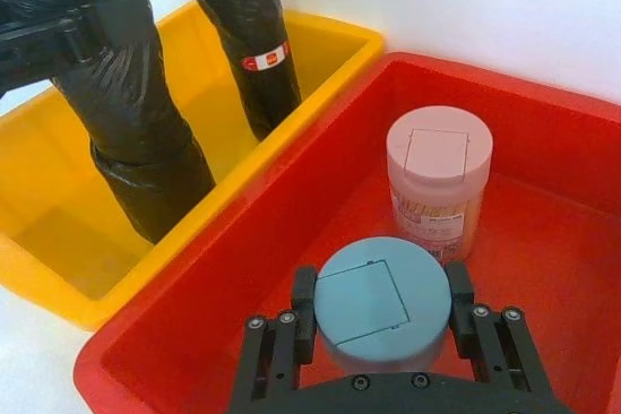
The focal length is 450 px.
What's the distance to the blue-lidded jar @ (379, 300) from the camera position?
14.7 centimeters
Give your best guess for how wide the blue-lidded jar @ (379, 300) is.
4.6 centimeters
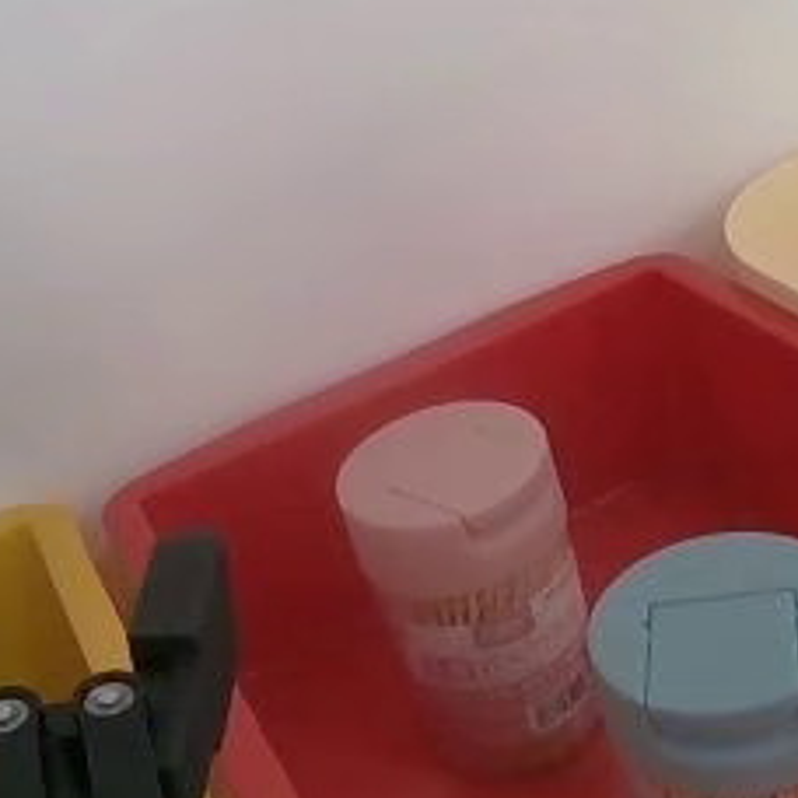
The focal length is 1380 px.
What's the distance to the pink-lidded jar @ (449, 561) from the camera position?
30.3 centimeters
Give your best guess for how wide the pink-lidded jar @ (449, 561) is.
4.6 centimeters
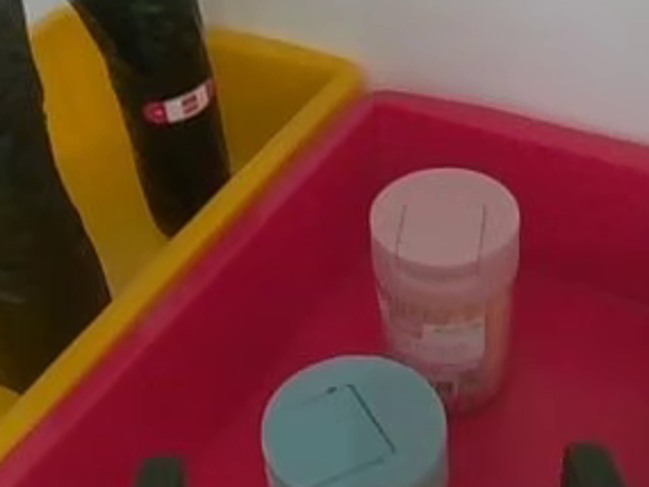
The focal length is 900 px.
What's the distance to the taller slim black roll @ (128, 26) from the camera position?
33.9 centimeters
